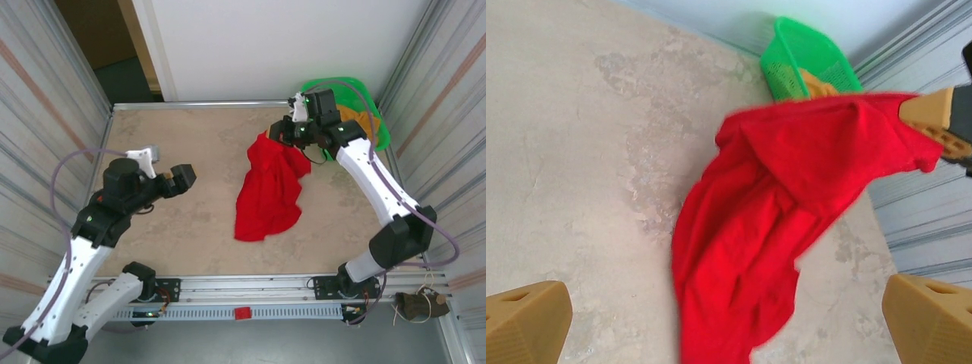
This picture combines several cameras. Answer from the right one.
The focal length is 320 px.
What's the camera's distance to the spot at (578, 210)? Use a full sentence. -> The spot at (578, 210) lies at roughly 358 millimeters from the camera.
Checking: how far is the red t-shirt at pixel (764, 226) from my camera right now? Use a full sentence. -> Seen from the camera, the red t-shirt at pixel (764, 226) lies at a depth of 333 millimeters.
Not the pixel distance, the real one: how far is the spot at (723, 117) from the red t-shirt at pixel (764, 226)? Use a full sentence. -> In the real scene, the spot at (723, 117) and the red t-shirt at pixel (764, 226) are separated by 301 millimeters, point to point.
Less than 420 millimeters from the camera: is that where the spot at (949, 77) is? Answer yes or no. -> No
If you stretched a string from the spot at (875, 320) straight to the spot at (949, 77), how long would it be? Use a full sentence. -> The Euclidean distance from the spot at (875, 320) to the spot at (949, 77) measures 580 millimeters.
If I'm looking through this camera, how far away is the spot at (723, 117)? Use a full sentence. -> Along the camera's viewing axis, the spot at (723, 117) is 579 millimeters out.
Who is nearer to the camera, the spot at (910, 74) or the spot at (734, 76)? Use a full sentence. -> Looking at the spot at (910, 74) and the spot at (734, 76), what sits nearer the lens is the spot at (734, 76).
